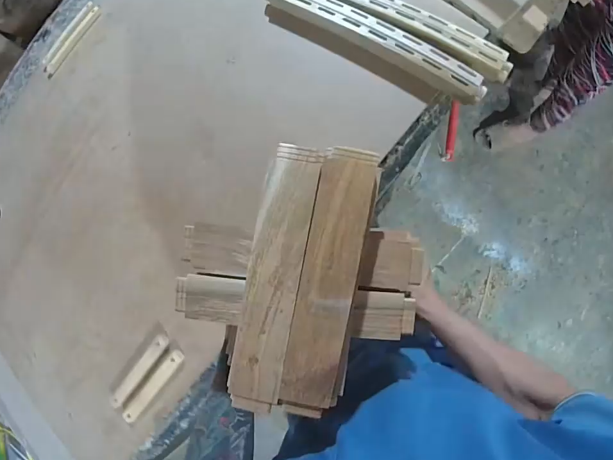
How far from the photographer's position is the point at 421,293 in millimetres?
506

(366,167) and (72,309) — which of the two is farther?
(72,309)

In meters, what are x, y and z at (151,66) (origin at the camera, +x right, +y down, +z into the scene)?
(-0.327, -0.342, 0.730)

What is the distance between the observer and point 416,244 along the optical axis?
1.236 feet

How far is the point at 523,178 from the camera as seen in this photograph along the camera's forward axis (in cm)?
137.4

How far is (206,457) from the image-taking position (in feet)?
1.233

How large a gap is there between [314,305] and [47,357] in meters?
0.730

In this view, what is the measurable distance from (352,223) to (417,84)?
0.400 m

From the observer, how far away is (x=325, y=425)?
39.9 centimetres

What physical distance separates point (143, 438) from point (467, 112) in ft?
4.917

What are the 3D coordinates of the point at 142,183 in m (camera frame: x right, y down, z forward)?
(-0.309, -0.086, 0.693)

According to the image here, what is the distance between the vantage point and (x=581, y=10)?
77.7 cm

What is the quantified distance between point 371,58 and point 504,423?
0.579 m

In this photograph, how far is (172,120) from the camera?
2.286 ft

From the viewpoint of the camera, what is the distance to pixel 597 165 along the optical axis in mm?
1321

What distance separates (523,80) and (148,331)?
1.675 m

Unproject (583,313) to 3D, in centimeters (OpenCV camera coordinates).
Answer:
(112.7, 34.7, 129.0)

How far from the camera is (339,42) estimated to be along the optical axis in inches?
24.98

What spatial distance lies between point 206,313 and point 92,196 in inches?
19.70
